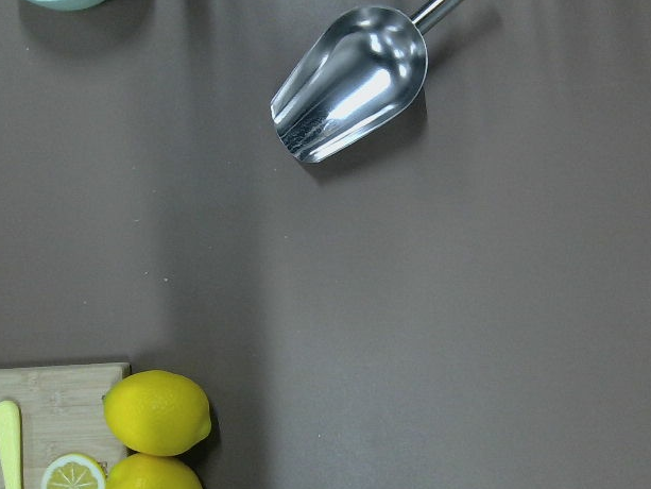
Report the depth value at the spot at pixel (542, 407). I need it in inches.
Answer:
16.9 in.
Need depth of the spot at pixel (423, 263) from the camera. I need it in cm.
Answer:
44.0 cm.
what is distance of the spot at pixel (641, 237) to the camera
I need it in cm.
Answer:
42.8 cm.
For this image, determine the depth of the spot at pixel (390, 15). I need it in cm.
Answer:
40.5 cm.
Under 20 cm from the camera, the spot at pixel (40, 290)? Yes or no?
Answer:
No.
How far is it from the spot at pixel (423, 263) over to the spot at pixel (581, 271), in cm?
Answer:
13.8 cm.
